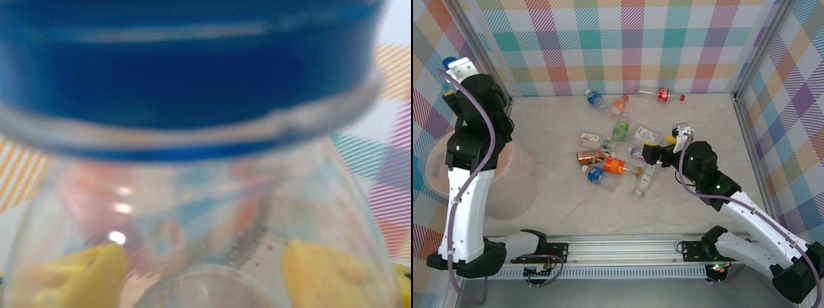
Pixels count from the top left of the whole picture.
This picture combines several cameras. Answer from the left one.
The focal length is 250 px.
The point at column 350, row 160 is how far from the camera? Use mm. 539 millimetres
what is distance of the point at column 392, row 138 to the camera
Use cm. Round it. 47 centimetres
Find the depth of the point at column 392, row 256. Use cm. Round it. 57 centimetres
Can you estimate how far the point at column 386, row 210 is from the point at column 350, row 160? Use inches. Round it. 5 inches
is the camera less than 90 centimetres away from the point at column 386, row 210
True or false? true
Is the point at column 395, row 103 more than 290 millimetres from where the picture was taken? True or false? true
